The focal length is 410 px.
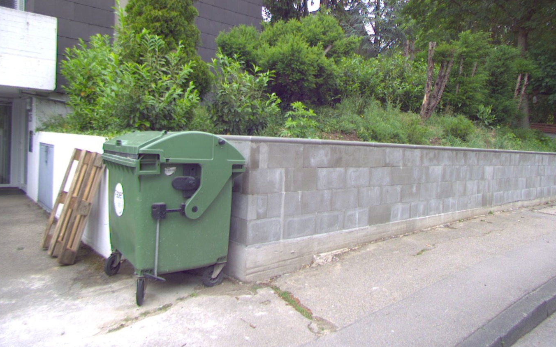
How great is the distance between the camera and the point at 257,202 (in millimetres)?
4121

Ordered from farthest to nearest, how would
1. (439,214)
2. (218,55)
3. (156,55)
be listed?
(439,214)
(218,55)
(156,55)

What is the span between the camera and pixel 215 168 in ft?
12.0

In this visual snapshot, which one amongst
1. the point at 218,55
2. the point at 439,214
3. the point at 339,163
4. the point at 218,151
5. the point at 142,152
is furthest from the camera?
the point at 439,214

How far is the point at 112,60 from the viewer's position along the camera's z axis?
16.4 feet

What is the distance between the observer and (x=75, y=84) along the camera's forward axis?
22.0 ft

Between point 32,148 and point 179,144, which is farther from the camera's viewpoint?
point 32,148

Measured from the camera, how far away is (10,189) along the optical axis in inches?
362

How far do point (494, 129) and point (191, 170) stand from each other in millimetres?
13017

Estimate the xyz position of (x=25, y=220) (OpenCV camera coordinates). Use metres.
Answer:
(-3.84, 0.68, 6.28)

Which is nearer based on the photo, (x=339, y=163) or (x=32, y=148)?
(x=339, y=163)

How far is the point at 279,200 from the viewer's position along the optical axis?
14.2ft

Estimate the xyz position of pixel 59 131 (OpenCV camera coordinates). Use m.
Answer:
(-3.67, -0.68, 6.88)

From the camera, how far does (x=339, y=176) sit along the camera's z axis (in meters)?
4.92

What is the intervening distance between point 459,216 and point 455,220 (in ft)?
0.73

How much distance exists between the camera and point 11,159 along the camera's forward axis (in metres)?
9.75

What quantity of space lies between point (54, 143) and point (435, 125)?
8621 millimetres

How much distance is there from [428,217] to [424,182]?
557 millimetres

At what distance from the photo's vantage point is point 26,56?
735 centimetres

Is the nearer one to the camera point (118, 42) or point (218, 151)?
point (218, 151)

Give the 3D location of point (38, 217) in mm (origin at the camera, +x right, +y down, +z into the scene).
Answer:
(-3766, 670, 6488)

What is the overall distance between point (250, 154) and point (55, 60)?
5.96 m

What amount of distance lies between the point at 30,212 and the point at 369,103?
6.75 meters
